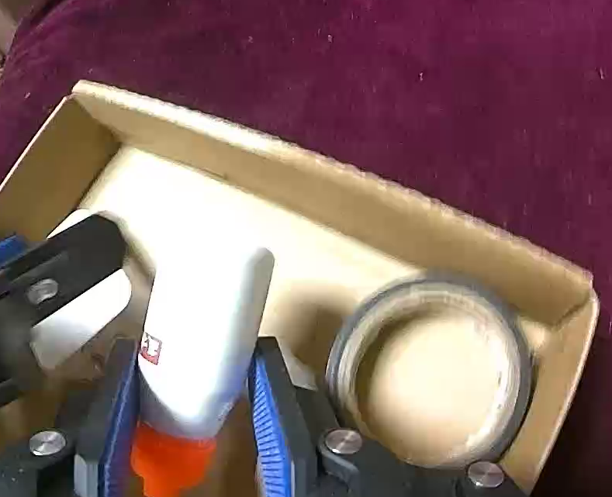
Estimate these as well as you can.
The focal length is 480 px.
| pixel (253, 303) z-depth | 10.5cm |
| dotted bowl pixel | dotted bowl not found |
